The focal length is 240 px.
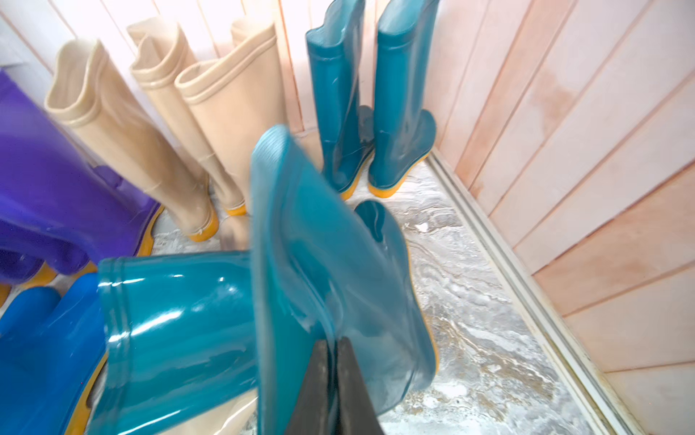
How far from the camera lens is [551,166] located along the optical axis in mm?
336

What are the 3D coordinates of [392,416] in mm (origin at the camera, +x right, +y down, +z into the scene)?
(72, 227, 293)

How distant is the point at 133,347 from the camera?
228mm

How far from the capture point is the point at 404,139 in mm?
382

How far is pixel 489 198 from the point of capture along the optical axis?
1.498ft

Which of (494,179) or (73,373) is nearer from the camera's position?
(73,373)

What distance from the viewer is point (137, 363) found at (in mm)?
224

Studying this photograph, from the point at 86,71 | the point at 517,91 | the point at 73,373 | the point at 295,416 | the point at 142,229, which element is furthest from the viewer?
the point at 142,229

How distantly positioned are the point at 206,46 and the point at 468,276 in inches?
23.63

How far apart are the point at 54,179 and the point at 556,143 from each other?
64.1 centimetres

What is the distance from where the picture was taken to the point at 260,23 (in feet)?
0.928

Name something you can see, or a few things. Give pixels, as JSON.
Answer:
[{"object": "dark teal boot", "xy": [300, 245]}]

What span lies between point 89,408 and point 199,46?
0.552 meters

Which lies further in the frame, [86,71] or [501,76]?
[501,76]

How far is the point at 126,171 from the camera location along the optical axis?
288 mm

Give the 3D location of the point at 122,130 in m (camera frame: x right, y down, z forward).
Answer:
(-0.234, -0.087, 0.270)

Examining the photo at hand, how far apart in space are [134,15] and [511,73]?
2.026ft

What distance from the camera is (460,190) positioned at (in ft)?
1.655
